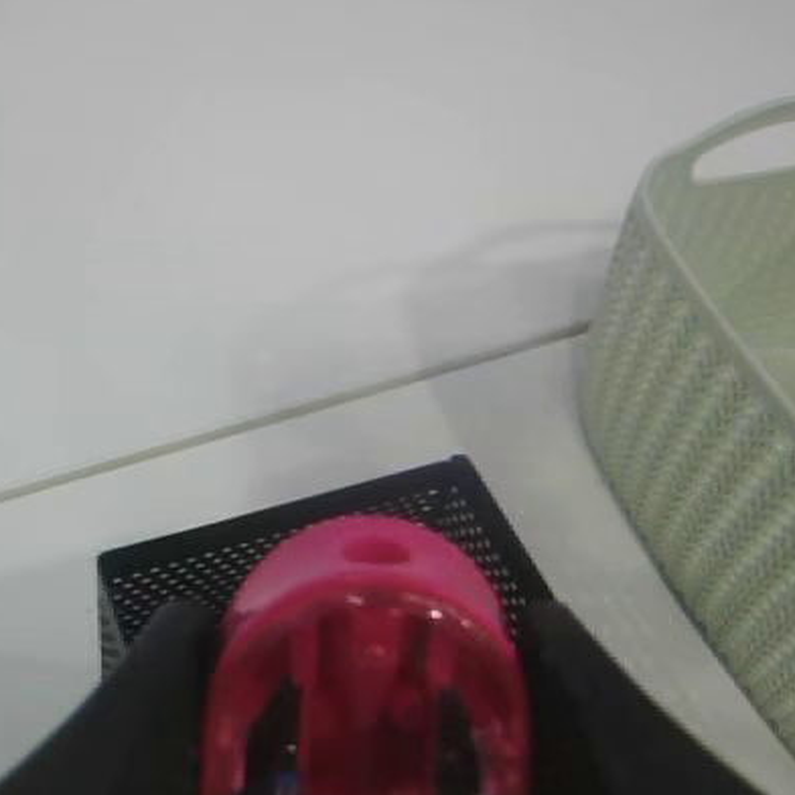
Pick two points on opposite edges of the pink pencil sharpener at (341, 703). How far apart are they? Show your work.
Real span ≈ 3.3 cm
Edges: (207, 703), (526, 703)
Apparent span = 526 - 207 = 319 px
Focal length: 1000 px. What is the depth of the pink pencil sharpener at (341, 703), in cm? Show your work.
Distance from the camera = focal length × real span / apparent span = 1000 × 3.3 / 319 = 10.3 cm
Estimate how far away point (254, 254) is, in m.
0.37
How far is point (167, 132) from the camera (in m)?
0.40
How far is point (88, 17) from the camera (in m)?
0.44
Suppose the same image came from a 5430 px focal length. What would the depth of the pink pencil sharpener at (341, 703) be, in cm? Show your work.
Distance from the camera = focal length × real span / apparent span = 5430 × 3.3 / 319 = 56.2 cm
